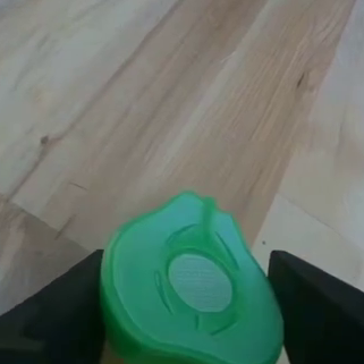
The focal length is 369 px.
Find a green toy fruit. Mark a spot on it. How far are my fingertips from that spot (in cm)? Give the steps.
Where the fingertips would meet: at (196, 267), depth ≈ 11.0 cm
Green toy fruit: at (187, 296), depth ≈ 8.4 cm
Forward = object depth - fingertip depth = 8.4 - 11.0 = -2.6 cm
Right of the fingertips ≈ -0.4 cm
Down from the fingertips ≈ 0.2 cm
Straight-line distance = √(forward² + right² + down²) = √((-2.6)² + (-0.4)² + 0.2²) = 2.6 cm
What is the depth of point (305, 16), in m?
0.17
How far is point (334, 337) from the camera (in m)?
0.07
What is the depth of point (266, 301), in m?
0.09
